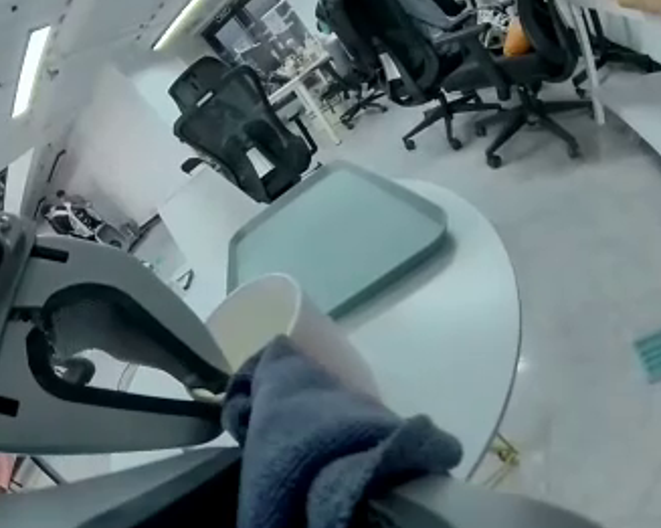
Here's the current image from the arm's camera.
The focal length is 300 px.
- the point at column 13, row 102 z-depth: 1.77 metres
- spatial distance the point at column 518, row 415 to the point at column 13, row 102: 4.03 metres
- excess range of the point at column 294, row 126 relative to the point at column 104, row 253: 1.85 metres
